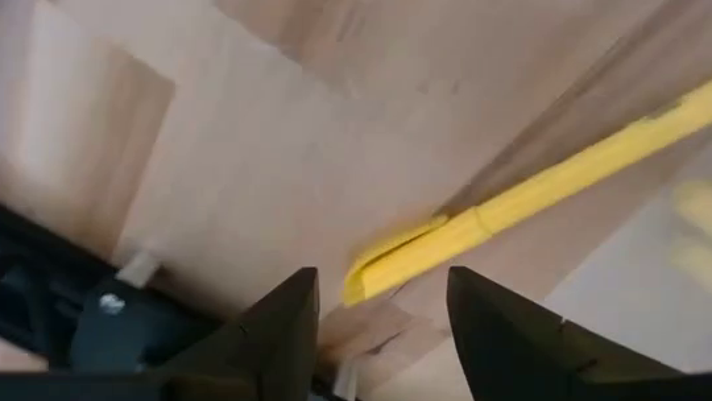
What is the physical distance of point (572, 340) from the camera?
0.218 ft

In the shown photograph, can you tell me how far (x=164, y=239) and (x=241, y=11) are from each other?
9.9cm

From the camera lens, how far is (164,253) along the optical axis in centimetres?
17.7

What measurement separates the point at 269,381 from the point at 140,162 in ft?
0.391

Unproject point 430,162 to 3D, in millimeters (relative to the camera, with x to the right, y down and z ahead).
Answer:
(23, -12, 136)

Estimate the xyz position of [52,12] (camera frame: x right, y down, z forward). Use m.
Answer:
(-0.092, -0.057, 0.128)

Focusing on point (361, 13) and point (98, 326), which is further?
point (98, 326)

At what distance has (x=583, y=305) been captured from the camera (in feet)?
0.522

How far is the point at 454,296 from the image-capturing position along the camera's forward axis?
10.1 cm

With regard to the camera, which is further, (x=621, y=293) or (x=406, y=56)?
(x=621, y=293)

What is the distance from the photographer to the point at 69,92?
142 mm

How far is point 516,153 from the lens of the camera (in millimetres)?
130

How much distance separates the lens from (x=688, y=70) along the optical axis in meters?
0.111

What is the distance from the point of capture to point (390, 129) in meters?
0.132

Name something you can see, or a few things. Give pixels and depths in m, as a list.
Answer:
- yellow marker (543,185): 0.128 m

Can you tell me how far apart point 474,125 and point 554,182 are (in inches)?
1.14

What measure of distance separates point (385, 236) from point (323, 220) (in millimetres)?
23

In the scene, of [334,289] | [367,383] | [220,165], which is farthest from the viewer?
[367,383]
